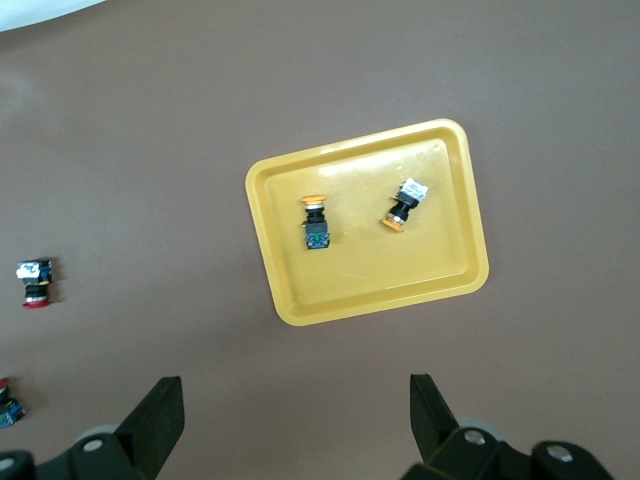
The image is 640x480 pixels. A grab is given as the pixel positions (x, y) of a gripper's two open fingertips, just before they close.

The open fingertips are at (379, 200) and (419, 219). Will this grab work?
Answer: Yes

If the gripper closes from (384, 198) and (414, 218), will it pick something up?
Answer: Yes

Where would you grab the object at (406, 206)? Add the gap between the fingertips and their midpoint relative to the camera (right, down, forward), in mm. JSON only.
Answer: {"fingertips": [[390, 230], [417, 178]], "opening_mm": 89, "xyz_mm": [124, -56, 592]}

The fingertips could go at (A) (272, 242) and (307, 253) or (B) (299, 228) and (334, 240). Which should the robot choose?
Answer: B

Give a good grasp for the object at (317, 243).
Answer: [[299, 223], [334, 220]]

